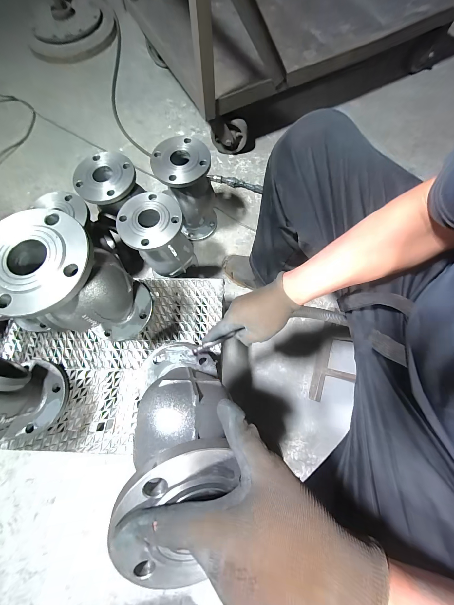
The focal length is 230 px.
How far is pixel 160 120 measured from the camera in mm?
1009

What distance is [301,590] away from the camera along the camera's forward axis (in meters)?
0.161

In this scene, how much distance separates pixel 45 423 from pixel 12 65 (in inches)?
65.47

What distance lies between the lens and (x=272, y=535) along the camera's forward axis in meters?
0.164

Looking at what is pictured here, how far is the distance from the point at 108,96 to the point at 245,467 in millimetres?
1437

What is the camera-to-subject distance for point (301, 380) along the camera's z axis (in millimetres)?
704

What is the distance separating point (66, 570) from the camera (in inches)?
22.61

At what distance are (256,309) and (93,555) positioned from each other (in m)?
0.780

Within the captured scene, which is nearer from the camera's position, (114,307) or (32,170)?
(114,307)

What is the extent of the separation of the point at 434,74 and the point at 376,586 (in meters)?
1.883

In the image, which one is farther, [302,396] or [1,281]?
[302,396]

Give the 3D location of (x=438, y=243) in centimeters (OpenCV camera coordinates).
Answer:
(27.0, -7.5, 29.8)

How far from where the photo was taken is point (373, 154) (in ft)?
1.148

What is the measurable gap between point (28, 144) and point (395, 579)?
1.475 metres

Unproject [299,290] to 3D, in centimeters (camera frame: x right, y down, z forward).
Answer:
(10.6, -1.8, 33.9)

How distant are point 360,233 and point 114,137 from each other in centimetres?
110.3

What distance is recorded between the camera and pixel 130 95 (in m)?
1.052

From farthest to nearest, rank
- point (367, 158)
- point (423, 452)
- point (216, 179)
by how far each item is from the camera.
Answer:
point (216, 179) → point (367, 158) → point (423, 452)

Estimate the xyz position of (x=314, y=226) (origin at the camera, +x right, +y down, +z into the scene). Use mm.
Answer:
(151, -132, 402)

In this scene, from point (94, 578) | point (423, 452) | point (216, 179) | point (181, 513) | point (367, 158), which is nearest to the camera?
point (181, 513)

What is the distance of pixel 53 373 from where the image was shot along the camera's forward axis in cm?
51.3

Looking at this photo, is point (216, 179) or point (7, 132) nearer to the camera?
point (216, 179)

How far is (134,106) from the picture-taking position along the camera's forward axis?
1034mm
